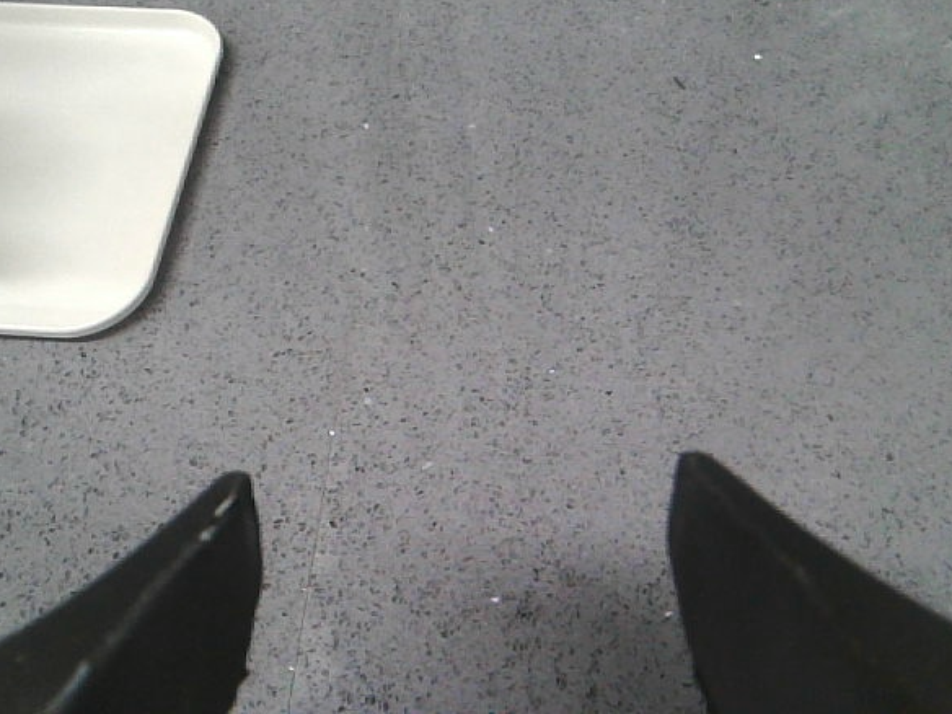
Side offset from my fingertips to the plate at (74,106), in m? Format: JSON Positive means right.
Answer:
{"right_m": -0.218}
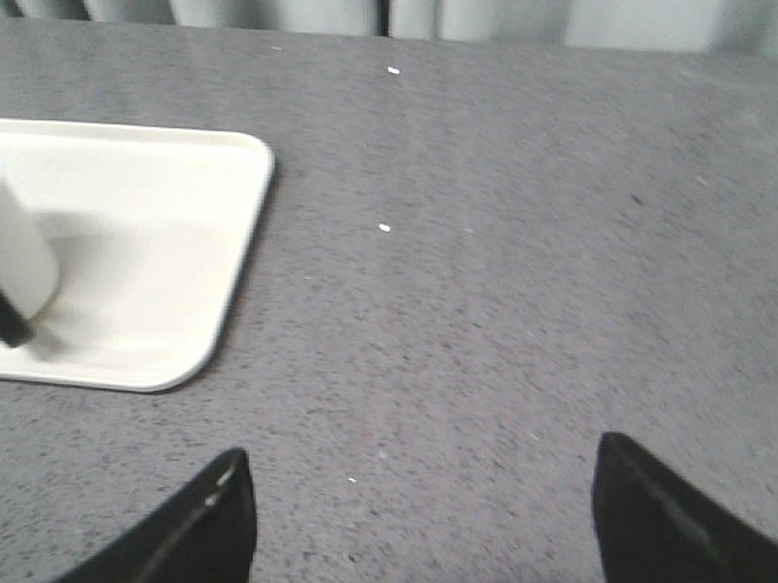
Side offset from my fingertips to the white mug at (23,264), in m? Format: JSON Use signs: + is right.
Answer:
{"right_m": -0.233}
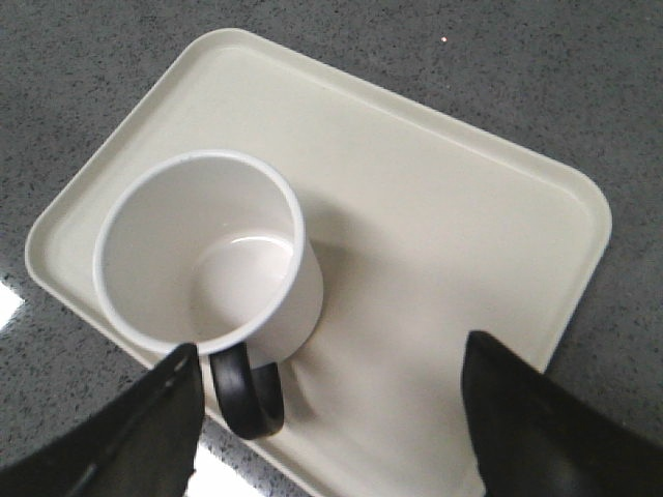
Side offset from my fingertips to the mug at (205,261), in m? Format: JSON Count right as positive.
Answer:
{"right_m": -0.080}
